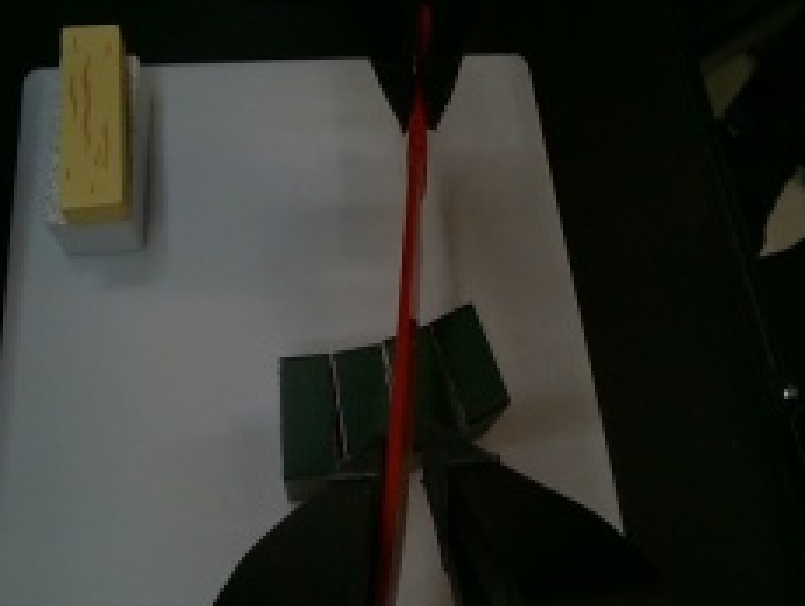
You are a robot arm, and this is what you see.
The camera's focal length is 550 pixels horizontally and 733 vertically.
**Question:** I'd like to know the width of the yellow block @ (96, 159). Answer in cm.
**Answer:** 3.0 centimetres

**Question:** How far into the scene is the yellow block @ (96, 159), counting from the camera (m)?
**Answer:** 0.256 metres

